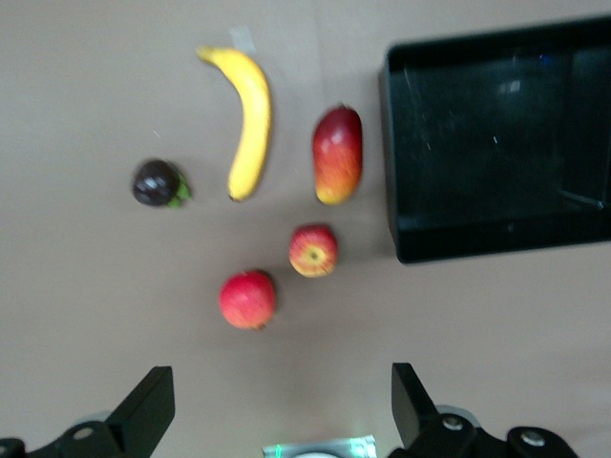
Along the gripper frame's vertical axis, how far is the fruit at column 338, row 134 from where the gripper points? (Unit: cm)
Up: 15.4 centimeters
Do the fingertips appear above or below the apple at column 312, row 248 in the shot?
Below
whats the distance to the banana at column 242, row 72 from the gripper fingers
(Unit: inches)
14.8 inches
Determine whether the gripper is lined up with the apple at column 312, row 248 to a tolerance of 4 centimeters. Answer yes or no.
Yes
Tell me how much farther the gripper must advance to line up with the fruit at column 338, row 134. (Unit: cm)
28.4 centimeters
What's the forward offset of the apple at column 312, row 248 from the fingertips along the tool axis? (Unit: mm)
311 millimeters
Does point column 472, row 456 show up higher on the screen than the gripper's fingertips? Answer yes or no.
No
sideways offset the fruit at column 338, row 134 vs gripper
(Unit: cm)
Right: 4.5 centimeters
